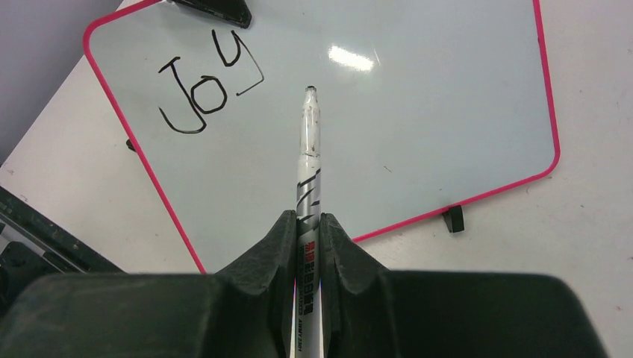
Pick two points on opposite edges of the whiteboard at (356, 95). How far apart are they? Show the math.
Physical span ≈ 44.0 cm
Edge pixels: (135, 145), (544, 53)
Apparent span = √((544 − 135)² + (145 − 53)²) = 419 px
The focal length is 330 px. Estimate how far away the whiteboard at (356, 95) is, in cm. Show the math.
Depth = focal length × physical span / apparent span = 330 × 44.0 / 419 = 34.7 cm
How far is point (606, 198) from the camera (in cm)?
34.9
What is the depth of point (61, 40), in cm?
61.6
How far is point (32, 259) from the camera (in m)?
0.48
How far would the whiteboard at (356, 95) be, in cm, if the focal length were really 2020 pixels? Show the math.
Depth = focal length × physical span / apparent span = 2020 × 44.0 / 419 = 212.1 cm
